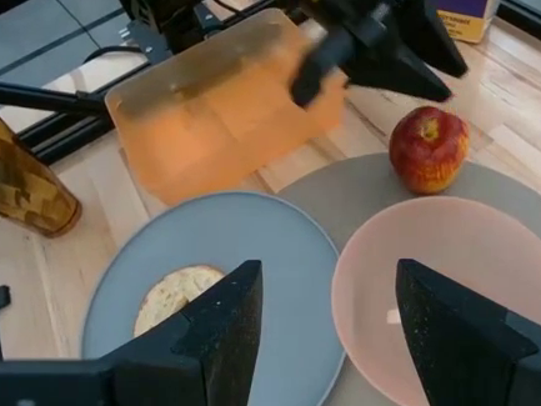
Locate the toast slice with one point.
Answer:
[179, 295]

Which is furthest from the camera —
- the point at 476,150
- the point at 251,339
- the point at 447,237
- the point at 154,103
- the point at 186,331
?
the point at 154,103

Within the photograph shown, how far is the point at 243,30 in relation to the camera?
1.759ft

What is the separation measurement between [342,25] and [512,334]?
0.818ft

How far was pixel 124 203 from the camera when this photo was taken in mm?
511

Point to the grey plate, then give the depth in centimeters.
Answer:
(274, 246), 41.7 centimeters

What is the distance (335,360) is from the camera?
34.2cm

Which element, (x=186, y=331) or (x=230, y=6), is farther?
(x=230, y=6)

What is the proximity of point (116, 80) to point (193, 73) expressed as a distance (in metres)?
0.151

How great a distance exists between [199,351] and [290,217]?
0.367 metres

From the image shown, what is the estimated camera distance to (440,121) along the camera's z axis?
35.8cm

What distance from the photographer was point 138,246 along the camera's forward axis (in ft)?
1.492

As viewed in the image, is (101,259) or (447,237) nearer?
(447,237)

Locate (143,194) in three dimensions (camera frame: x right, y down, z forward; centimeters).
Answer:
(-15.7, -1.1, 51.2)

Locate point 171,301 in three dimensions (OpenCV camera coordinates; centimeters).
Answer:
(-9.5, 9.6, 39.7)

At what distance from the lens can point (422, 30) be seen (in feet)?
1.002

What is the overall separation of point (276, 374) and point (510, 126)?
1.186 ft

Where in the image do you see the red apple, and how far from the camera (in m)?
(429, 150), 0.352 m

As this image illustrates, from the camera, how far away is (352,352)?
0.946 feet

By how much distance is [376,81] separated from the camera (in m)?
0.305
